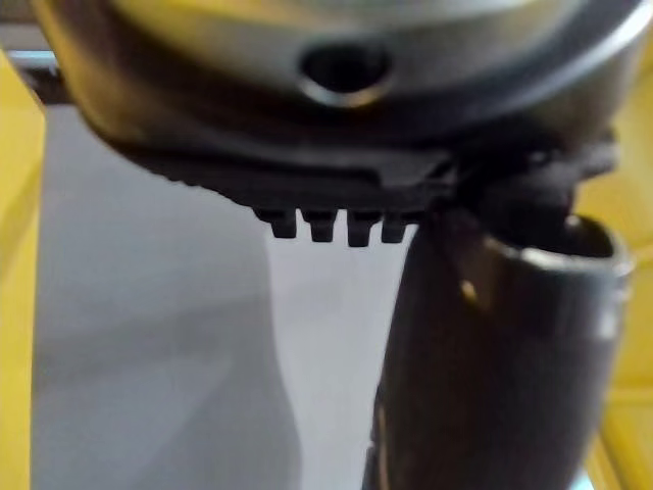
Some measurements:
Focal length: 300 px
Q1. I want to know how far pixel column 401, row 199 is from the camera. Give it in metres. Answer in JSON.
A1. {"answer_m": 0.064}

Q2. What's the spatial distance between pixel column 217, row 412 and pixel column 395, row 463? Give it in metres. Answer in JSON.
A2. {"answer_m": 0.067}

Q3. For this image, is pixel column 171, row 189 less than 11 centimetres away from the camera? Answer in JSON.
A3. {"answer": false}

